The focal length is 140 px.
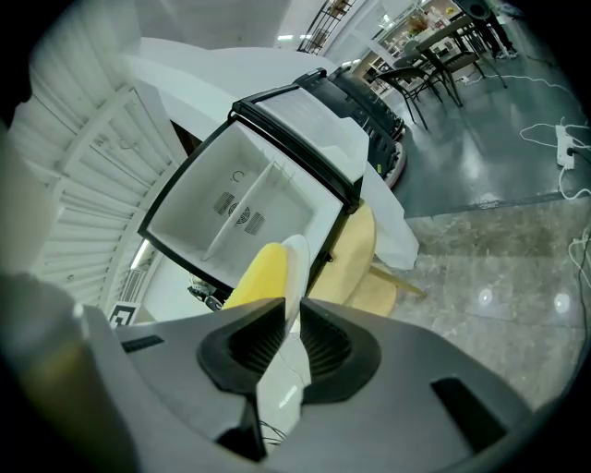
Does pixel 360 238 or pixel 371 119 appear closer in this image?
pixel 360 238

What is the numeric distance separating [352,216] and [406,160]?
105.4 centimetres

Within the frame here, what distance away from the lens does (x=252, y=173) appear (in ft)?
1.765

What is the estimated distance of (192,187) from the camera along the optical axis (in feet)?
1.118

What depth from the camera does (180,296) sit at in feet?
9.775

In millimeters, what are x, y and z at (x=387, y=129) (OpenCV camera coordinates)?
(983, -1116, 1128)

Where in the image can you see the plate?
(293,268)

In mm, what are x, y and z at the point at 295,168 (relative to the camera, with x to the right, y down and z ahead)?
(-2, -199, 403)

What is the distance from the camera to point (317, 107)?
0.455 metres

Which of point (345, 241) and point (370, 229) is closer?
point (370, 229)

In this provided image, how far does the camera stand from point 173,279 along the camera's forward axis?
2951mm

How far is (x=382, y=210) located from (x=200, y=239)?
2.737 feet

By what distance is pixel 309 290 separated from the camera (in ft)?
1.330

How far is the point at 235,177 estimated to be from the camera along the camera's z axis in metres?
0.520

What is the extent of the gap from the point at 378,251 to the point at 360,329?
0.961 m

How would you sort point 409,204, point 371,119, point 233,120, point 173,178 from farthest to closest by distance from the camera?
point 371,119 > point 409,204 > point 233,120 > point 173,178

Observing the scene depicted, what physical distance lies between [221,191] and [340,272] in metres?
0.513

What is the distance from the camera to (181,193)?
29.8 centimetres
